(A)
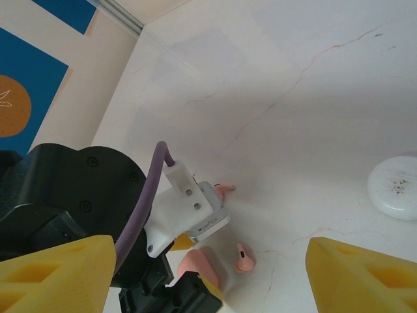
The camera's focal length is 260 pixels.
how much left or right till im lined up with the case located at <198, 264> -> 0.5 in to the left.
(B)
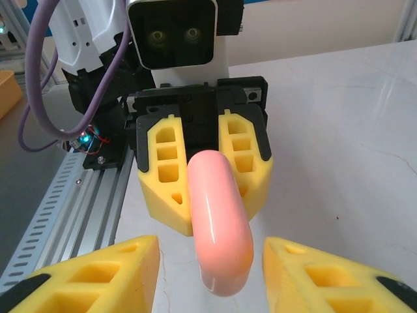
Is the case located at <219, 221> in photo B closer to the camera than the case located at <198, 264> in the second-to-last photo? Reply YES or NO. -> YES.
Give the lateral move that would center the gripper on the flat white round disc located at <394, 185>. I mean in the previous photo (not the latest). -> 5.5 in to the right.
